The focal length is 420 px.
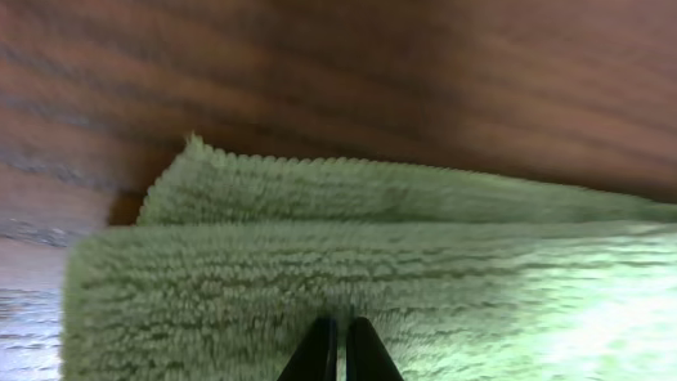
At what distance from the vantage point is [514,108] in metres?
0.138

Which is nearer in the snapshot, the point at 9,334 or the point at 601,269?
the point at 9,334

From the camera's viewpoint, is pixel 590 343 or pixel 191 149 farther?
pixel 590 343

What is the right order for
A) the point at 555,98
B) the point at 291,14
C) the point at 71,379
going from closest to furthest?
the point at 71,379, the point at 291,14, the point at 555,98

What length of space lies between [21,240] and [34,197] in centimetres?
1.0

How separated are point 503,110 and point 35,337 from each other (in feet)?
0.481

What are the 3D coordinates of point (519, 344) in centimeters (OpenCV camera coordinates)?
(5.3, 4.5, 12.1)

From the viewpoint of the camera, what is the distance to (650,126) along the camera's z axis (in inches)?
6.25

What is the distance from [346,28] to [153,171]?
0.213ft

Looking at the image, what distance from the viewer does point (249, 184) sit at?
0.321 feet

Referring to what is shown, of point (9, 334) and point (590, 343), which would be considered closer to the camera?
point (9, 334)

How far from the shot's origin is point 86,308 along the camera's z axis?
89mm

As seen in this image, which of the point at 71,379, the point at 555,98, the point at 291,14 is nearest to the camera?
the point at 71,379

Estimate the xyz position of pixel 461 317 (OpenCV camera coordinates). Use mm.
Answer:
(33, 34, 113)

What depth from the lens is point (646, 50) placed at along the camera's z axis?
155mm

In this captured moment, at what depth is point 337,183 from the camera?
0.104m

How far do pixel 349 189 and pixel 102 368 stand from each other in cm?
6.8

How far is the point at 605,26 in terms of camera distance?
0.148 m

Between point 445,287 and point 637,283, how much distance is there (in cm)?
7.1

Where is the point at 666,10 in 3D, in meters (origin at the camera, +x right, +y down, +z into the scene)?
(0.124, -0.068, 0.156)

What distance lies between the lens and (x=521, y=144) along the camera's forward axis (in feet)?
0.460

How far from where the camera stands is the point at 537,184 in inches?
5.24

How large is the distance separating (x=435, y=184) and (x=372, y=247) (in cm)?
2.7
